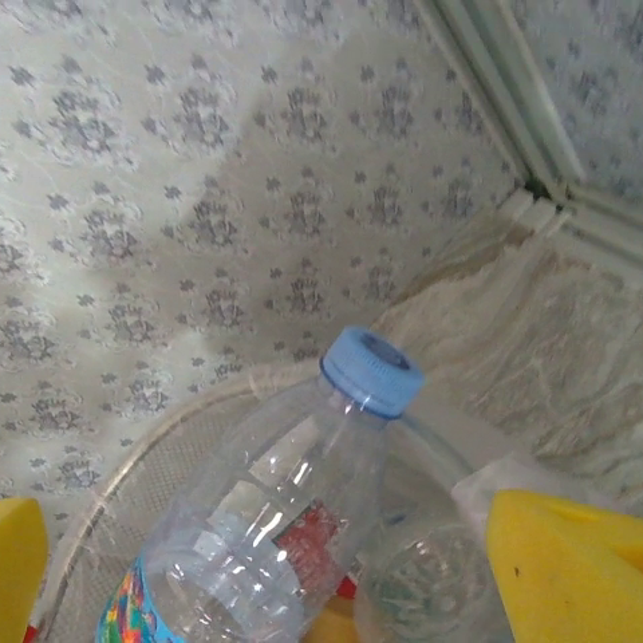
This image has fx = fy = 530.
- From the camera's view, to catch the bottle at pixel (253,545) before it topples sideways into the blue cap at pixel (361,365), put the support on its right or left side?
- Right
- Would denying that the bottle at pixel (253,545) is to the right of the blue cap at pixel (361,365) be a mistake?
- No
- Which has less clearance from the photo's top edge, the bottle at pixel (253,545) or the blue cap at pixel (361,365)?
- The blue cap
